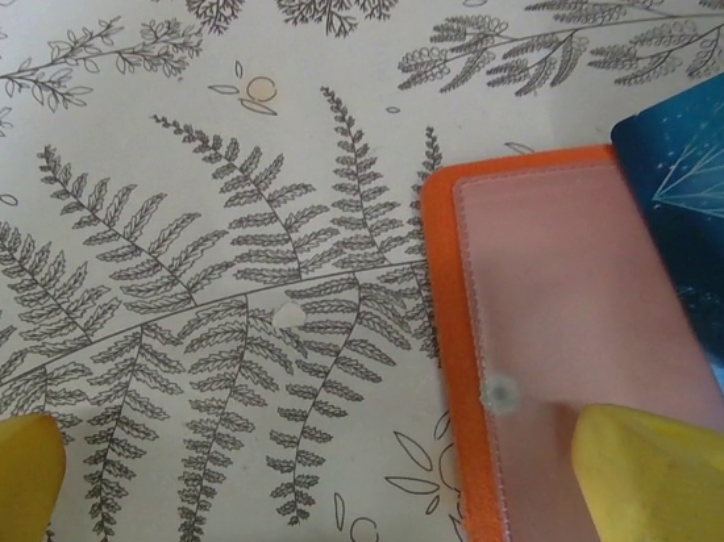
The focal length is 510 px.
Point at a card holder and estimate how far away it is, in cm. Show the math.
Pixel: (558, 305)
Endpoints: (447, 376), (694, 339)
Size in pixels = sqrt((694 - 447)^2 + (376 - 339)^2) = 250 px
Physical size: about 5.1 cm
Depth = focal length * physical size / size in pixels = 510 * 5.1 / 250 = 10.4 cm
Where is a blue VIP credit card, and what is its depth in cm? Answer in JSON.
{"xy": [669, 147], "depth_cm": 11.2}
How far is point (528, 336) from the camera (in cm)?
11.0
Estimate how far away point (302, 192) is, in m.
0.123
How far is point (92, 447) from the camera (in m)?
0.109
